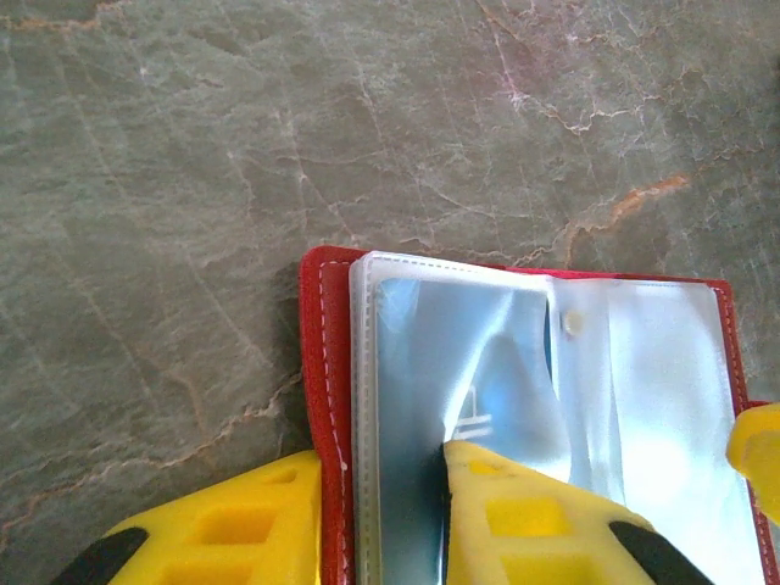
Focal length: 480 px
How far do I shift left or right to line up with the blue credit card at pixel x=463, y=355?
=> Right 0.015 m
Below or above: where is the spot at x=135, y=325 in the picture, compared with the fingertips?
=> Above
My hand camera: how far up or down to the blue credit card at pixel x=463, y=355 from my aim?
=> Up 0.018 m
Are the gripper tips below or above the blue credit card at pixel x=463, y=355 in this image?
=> Below
